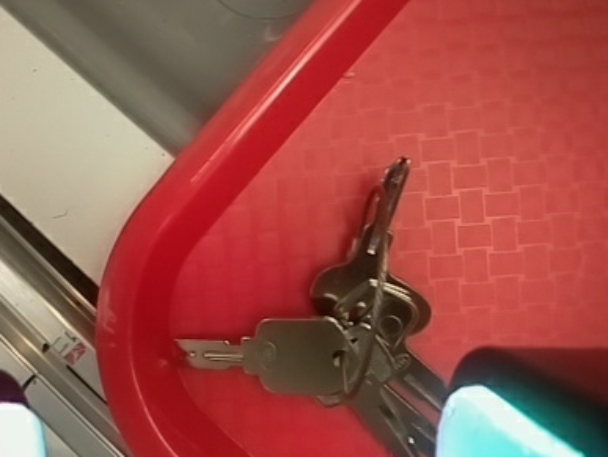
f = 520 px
[request] The surface at <109, 203> from the surface at <448, 51>, distance in cm? Just the number.
[reply] 11.2
[request] Depth reading at the surface at <310, 209> in cm? Just the number.
[reply] 15.5
[request] Would you say the surface at <109, 203> lies more than 8 centimetres from where the camera is?
[reply] yep
[request] Measure how far the surface at <310, 209> and the surface at <167, 85> are from each other. Give it in cm. Just the number.
[reply] 5.9
[request] please estimate depth for the surface at <448, 51>
Give it in cm. Just the number.
[reply] 15.7
[request] Compute the norm of the vector from the surface at <555, 237> to the surface at <51, 52>. Give it in cm. Just the number.
[reply] 16.5
